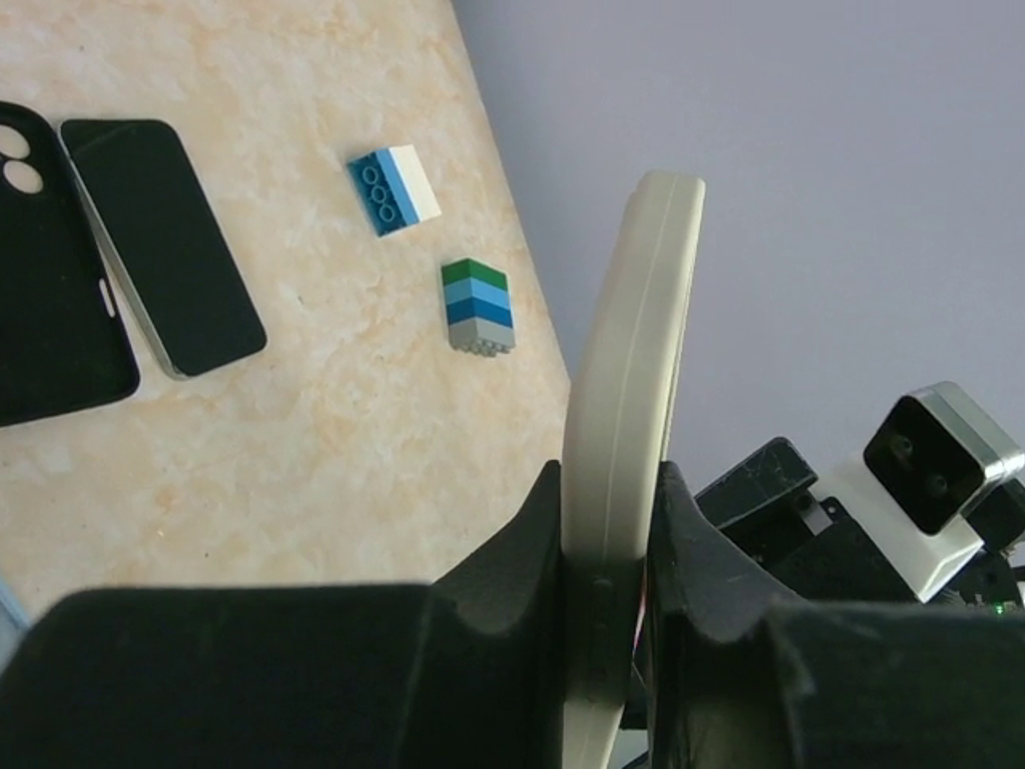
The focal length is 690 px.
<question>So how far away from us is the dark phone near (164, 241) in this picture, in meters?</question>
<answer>0.391 m</answer>
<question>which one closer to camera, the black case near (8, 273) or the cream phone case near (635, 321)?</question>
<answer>The cream phone case</answer>
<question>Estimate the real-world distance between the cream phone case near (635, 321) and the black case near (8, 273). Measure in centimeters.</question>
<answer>36.4 cm</answer>
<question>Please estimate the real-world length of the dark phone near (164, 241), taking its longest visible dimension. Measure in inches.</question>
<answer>5.7 in</answer>
